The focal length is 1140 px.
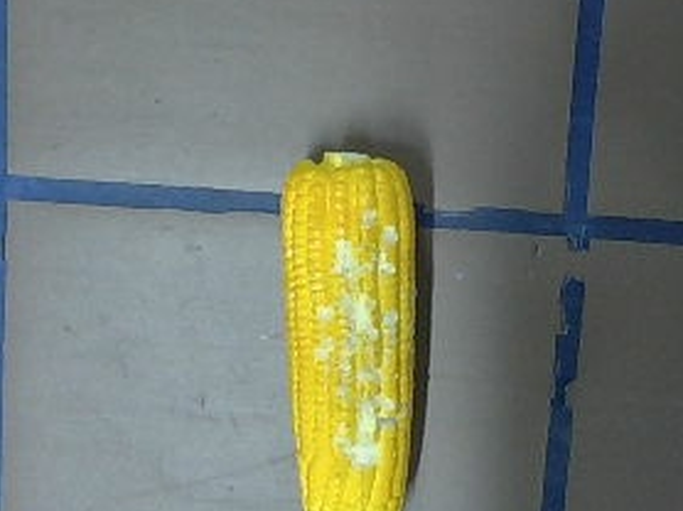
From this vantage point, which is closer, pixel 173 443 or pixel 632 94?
pixel 632 94

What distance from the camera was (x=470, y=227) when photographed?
464 millimetres

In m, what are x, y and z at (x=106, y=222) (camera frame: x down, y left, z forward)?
(-0.014, 0.095, 0.476)

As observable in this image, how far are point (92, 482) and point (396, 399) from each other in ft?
0.48

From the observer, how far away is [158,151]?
1.536 ft

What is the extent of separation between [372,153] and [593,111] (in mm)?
91

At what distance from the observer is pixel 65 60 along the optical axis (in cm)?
46.3

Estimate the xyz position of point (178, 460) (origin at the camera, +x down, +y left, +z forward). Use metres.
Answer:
(0.086, 0.068, 0.494)

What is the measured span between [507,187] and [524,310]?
0.05m

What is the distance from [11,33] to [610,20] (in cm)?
23.9

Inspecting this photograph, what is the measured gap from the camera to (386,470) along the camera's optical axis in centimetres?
44.6

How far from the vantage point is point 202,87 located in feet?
1.51

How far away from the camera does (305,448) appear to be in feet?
1.47

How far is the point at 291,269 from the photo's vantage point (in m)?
0.43

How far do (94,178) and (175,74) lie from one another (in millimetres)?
54

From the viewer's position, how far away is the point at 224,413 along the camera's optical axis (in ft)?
1.60

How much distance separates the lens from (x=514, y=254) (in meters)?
0.46

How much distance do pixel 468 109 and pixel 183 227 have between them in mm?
126

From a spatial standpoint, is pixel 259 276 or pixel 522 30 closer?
pixel 522 30

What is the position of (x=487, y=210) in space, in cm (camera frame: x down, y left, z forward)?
(-1.9, -6.0, 46.2)
